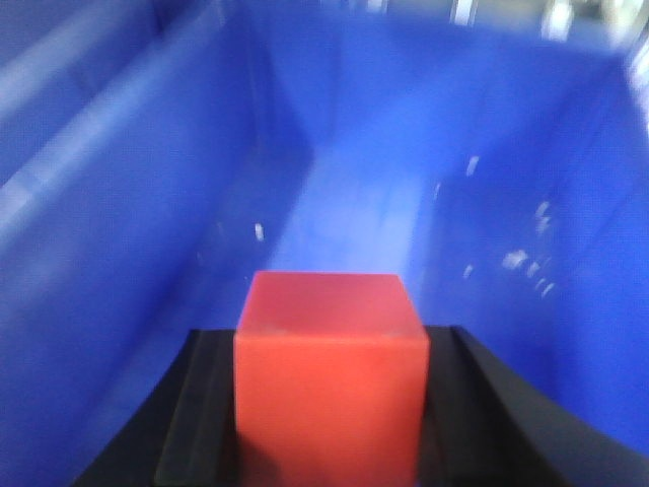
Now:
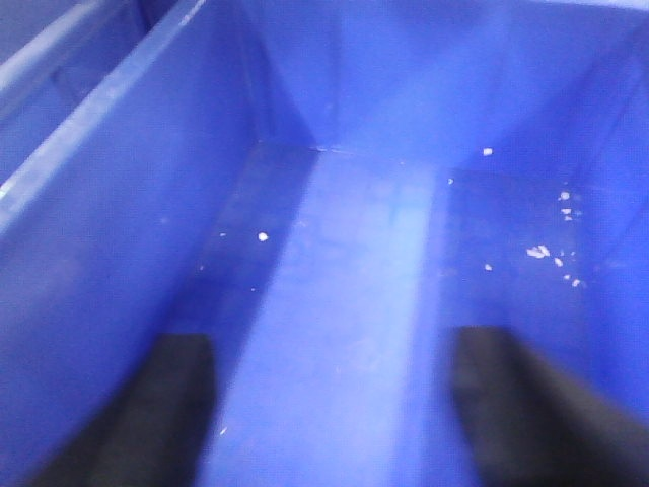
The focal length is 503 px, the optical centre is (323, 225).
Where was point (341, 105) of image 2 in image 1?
[338, 113]
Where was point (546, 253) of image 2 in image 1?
[525, 256]
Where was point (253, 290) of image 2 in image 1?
[247, 281]
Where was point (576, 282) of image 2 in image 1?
[551, 285]
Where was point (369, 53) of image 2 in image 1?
[366, 66]
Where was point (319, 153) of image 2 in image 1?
[316, 158]
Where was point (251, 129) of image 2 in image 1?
[253, 132]
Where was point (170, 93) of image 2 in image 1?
[181, 93]
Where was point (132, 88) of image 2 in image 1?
[147, 86]
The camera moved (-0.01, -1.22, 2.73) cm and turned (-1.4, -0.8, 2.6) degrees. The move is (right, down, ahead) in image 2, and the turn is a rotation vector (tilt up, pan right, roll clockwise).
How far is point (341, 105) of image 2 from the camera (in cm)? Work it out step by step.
Match in image 1: (338, 113)
Lens distortion: small
With the camera's turn undone = (338, 113) rotated by (1.4, 0.8, -2.6) degrees = (340, 99)
Shift in y = 99 - 105 = -6 px, too small to triangulate
Estimated depth ~ 46.8 cm
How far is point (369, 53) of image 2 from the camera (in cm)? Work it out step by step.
Match in image 1: (366, 66)
Lens distortion: small
With the camera's turn undone = (366, 66) rotated by (1.4, 0.8, -2.6) degrees = (366, 50)
Shift in x = 366 - 369 = -3 px, too small to triangulate
Estimated depth ~ 42.8 cm
